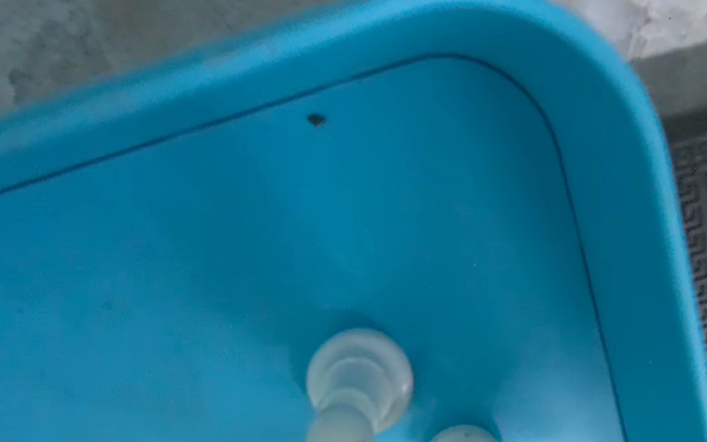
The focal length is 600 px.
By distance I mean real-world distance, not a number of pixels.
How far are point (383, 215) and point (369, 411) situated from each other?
34mm

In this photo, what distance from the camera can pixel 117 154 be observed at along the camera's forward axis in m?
0.120

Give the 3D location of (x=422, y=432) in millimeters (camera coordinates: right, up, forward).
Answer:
(14, -40, 119)

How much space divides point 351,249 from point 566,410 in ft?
0.172

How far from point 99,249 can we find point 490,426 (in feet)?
0.257

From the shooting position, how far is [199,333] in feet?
0.402

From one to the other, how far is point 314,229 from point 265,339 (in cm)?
2.2

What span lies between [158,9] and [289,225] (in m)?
0.039

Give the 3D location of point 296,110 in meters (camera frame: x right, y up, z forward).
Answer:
(-0.008, 0.017, 0.115)

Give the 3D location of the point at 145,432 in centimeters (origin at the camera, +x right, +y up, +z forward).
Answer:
(-3.9, -4.0, 12.6)

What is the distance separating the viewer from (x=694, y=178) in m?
0.094

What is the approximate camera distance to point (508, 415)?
0.379 feet

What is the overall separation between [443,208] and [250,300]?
0.040 meters

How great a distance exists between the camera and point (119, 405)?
0.415 feet

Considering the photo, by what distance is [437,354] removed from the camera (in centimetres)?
11.6

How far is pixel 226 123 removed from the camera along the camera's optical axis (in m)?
0.118

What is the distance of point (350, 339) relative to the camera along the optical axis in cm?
11.3

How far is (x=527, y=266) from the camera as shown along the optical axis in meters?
0.112
